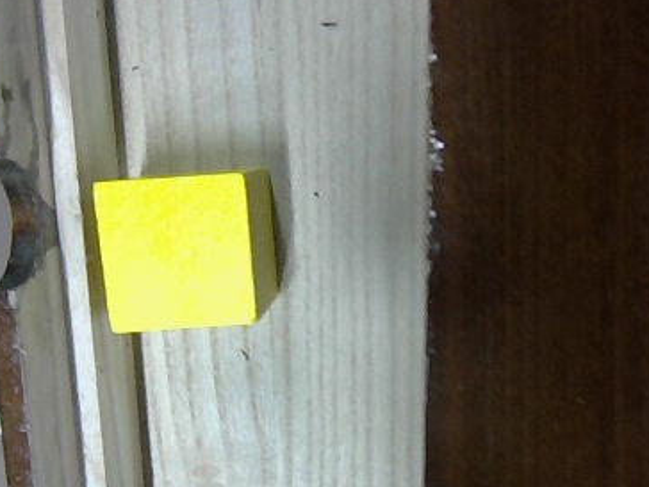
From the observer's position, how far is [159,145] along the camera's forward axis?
0.316 meters

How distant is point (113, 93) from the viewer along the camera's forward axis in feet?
1.029

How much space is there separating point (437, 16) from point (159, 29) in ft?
0.424

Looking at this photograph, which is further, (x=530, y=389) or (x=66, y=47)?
(x=66, y=47)

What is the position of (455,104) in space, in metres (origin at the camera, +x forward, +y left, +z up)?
(0.221, -0.035, 0.037)

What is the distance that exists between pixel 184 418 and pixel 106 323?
2.17 inches

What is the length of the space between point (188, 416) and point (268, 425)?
3.2 centimetres

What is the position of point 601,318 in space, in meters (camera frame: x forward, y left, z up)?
(0.227, -0.078, -0.021)

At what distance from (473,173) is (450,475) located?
0.087 m

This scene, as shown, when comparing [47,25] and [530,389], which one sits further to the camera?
[47,25]

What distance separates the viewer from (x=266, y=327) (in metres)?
0.323

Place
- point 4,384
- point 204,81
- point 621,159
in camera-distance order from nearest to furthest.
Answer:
point 621,159 < point 4,384 < point 204,81

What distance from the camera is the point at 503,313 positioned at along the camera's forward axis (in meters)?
0.228

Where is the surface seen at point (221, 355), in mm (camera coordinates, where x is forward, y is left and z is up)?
(326, 40, -44)

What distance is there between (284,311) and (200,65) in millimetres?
97

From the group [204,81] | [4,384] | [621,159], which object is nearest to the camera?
[621,159]

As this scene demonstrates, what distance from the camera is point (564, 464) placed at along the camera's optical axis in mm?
233

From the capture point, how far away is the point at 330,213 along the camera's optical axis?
12.38 inches

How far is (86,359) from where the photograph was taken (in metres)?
0.291

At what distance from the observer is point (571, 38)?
21.7cm

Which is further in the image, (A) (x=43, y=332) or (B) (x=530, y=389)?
(A) (x=43, y=332)

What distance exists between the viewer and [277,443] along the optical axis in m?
0.330

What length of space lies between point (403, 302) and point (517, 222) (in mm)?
99
